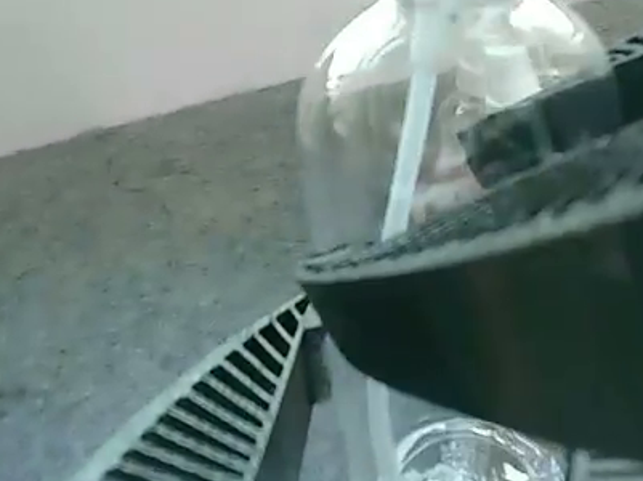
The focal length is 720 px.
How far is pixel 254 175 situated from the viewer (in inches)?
16.20

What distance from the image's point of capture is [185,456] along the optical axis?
95mm

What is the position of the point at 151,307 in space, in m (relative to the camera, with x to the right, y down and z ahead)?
(-0.081, 0.032, 0.353)

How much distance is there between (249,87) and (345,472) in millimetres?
289

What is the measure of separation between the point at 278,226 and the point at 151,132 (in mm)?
129

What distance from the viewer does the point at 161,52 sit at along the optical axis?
1.505 feet

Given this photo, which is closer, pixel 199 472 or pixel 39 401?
pixel 199 472

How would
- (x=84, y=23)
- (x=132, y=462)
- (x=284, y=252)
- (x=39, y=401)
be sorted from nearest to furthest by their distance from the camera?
(x=132, y=462)
(x=39, y=401)
(x=284, y=252)
(x=84, y=23)

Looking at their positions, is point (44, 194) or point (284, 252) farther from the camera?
point (44, 194)

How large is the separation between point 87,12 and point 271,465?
39.4 centimetres

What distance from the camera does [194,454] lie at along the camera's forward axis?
9.5cm

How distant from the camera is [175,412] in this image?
10.2 centimetres

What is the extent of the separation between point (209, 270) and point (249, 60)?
17.5 cm

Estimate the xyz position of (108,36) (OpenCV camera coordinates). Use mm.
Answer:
(-130, -125, 445)

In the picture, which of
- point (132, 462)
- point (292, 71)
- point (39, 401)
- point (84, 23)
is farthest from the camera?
point (292, 71)

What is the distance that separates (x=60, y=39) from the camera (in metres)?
0.438

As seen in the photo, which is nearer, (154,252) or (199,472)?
(199,472)

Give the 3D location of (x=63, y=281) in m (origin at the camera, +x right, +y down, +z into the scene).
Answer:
(-0.130, 0.020, 0.375)

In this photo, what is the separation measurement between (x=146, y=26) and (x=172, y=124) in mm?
61

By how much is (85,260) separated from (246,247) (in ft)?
0.276

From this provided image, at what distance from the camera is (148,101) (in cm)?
47.7

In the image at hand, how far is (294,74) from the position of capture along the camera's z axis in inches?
19.33

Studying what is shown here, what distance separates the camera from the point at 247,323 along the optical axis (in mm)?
338
